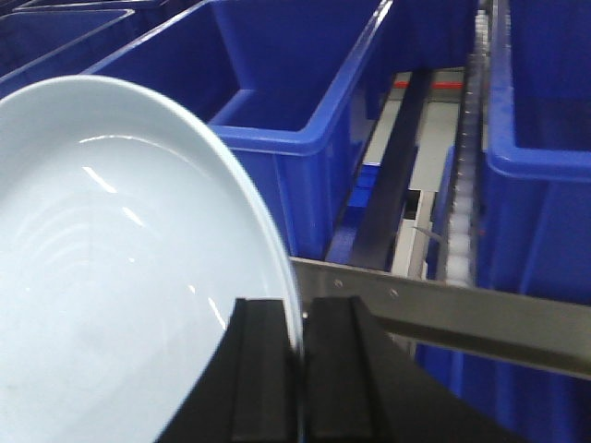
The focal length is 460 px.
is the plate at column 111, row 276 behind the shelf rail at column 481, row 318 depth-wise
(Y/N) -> N
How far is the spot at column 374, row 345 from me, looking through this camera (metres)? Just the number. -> 0.093
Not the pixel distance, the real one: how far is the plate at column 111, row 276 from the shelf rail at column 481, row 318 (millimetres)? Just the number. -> 382
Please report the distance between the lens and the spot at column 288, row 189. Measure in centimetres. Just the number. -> 45.6
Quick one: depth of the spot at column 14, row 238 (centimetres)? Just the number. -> 18.1
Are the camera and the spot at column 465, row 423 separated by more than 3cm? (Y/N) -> Y
